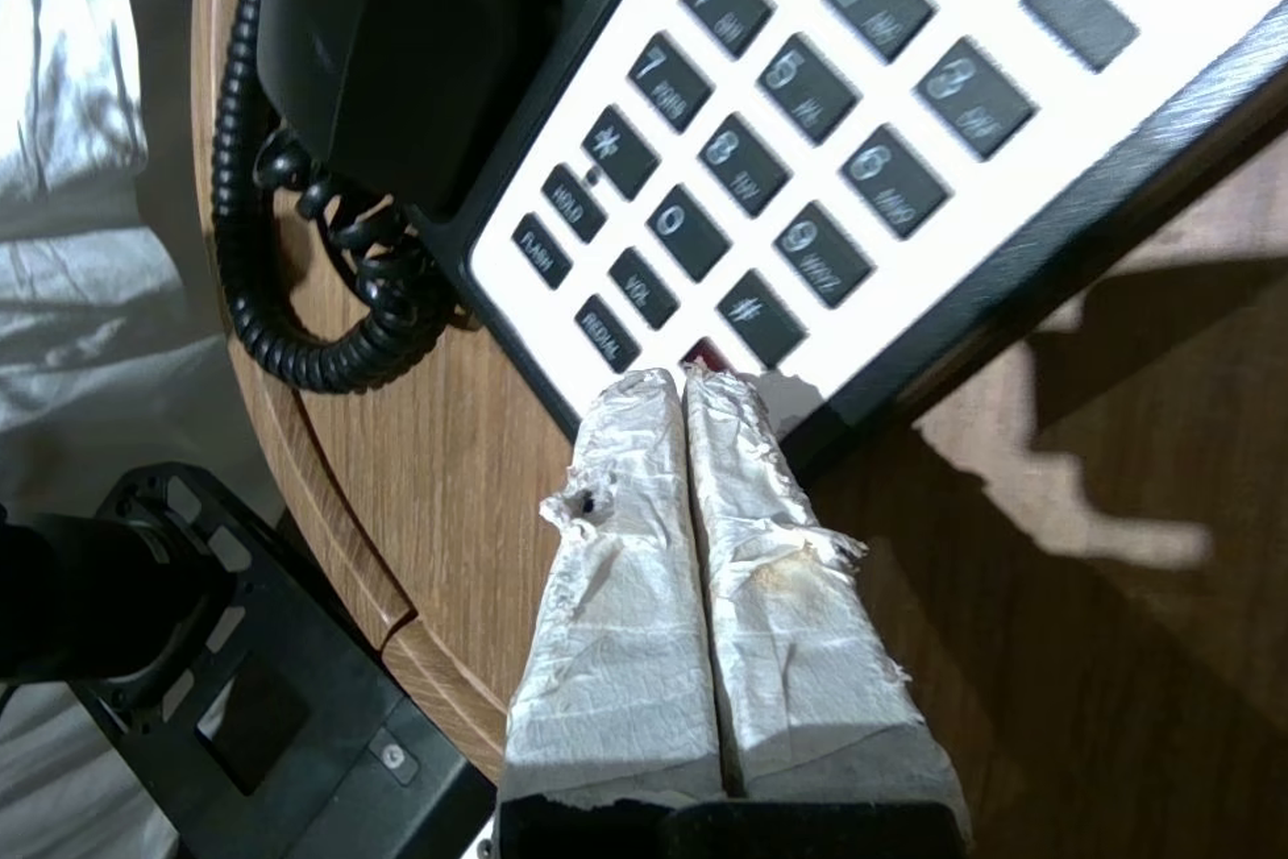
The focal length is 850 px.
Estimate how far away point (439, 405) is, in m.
0.238
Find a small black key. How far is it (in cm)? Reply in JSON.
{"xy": [985, 110], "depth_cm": 11.5}
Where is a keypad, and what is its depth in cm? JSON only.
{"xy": [751, 175], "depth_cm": 13.8}
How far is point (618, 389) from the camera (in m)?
0.114
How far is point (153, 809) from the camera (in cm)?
83.4
